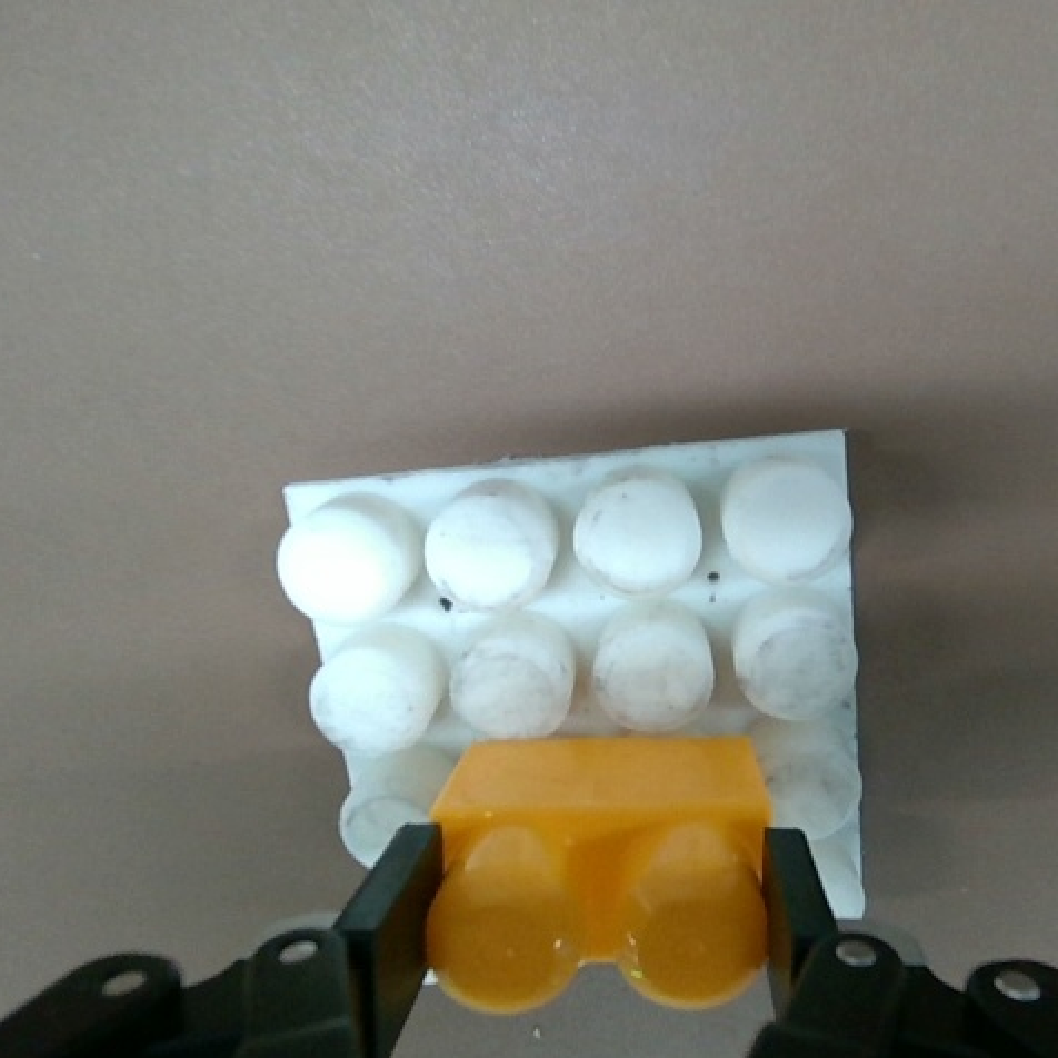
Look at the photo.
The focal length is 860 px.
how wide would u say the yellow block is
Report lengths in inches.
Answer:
2.0 inches
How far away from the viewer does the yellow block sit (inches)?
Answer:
5.8 inches
